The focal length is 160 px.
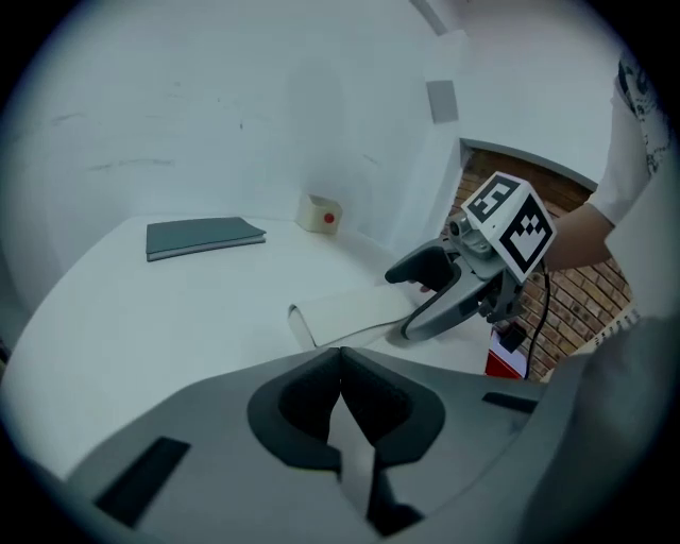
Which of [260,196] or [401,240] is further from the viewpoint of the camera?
[401,240]

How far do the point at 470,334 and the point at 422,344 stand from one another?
0.486ft

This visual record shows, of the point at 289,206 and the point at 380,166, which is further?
the point at 380,166

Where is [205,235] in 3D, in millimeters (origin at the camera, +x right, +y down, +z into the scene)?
(-249, -66, 239)

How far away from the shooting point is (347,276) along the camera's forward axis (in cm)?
30.0

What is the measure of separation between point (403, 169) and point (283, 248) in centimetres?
76.4

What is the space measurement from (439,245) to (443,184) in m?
0.82

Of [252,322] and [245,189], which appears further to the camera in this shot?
[245,189]

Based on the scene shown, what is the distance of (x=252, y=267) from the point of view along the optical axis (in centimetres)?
23.0

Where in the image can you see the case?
(345, 313)

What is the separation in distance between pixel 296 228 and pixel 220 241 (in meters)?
0.26

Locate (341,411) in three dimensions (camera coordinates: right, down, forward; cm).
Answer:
(0.0, 11.9, 11.0)

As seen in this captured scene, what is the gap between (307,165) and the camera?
468mm

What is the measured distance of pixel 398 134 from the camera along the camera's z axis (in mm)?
598

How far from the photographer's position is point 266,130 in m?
0.34

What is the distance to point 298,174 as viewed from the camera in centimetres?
46.7

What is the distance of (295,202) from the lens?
20.10 inches

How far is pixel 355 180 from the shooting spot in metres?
0.60
